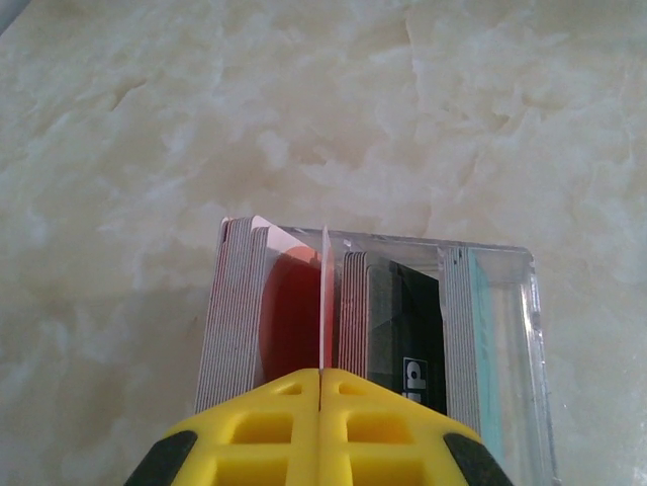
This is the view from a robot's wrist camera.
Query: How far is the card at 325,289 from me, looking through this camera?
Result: 113 mm or so.
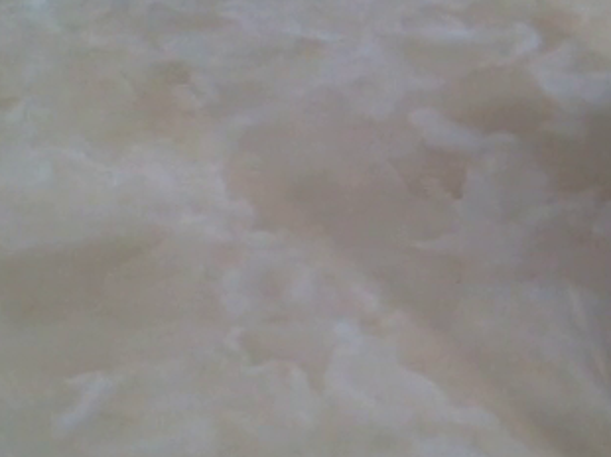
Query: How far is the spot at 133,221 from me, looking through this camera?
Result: 217 mm or so.
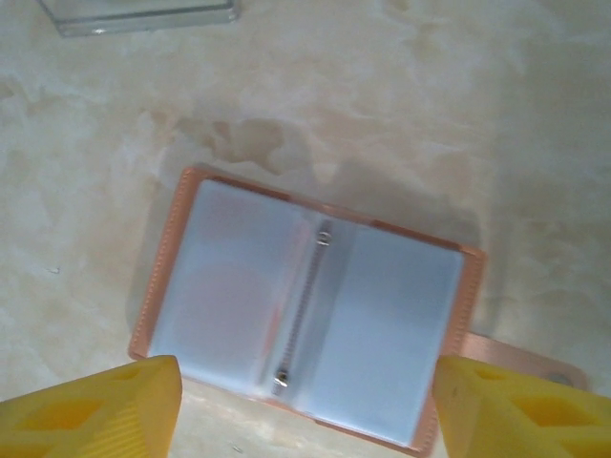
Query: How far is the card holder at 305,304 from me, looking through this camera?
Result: 184 mm or so.
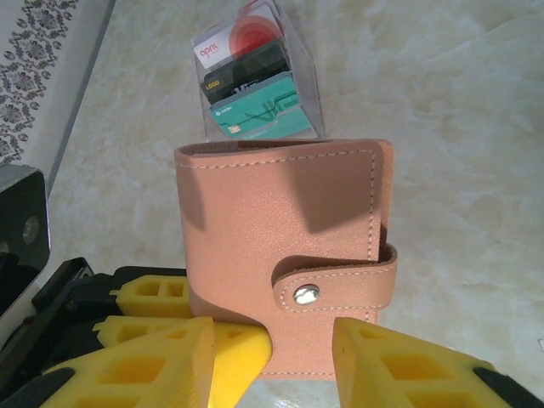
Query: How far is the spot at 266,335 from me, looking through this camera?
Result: 134 mm or so.
